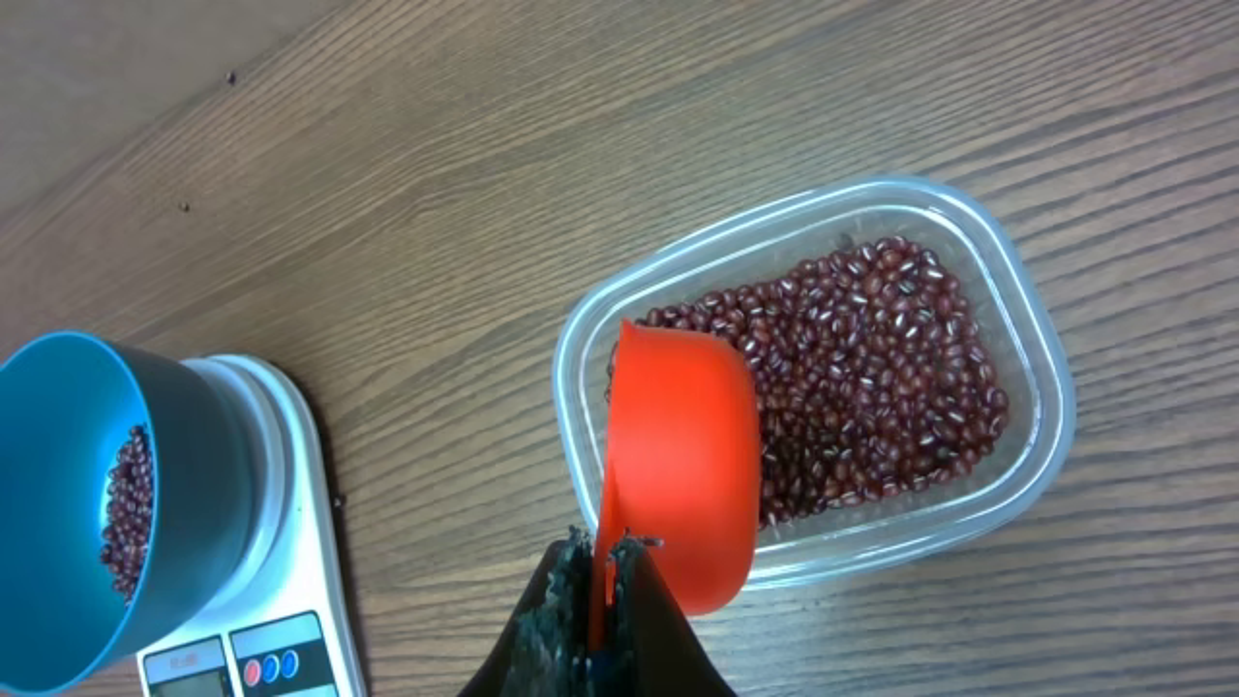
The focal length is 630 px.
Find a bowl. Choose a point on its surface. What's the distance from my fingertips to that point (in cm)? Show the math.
Where the fingertips would meet: at (613, 576), depth ≈ 9.5 cm
Bowl: at (88, 388), depth ≈ 34.6 cm
Forward = object depth − fingertip depth = 34.6 − 9.5 = 25.1 cm
Right of the fingertips ≈ -29.2 cm
Down from the fingertips ≈ -1.1 cm
Distance = √(forward² + right² + down²) = √(25.1² + (-29.2)² + (-1.1)²) = 38.5 cm
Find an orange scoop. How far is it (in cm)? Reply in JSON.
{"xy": [682, 481], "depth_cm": 11.6}
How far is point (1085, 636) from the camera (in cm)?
22.2
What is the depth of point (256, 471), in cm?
32.9
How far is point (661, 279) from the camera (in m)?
0.229
